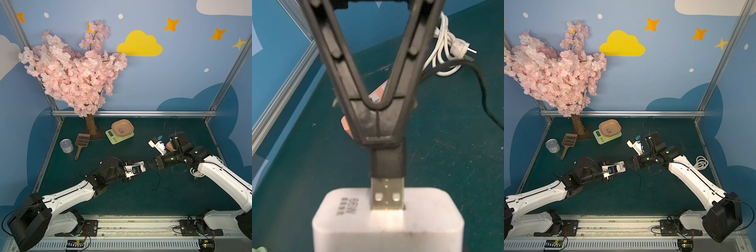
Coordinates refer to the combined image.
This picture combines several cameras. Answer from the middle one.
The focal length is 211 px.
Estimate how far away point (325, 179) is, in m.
0.40
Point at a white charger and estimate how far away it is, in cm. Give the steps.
Pixel: (387, 242)
Edges: (313, 240), (462, 240)
Span in pixels = 462 − 313 = 149 px
Actual span ≈ 4.6 cm
Depth = focal length × actual span / span in pixels = 211 × 4.6 / 149 = 6.5 cm
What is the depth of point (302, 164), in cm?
46.8
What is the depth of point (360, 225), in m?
0.07
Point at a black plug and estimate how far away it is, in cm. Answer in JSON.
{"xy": [388, 164], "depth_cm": 7.1}
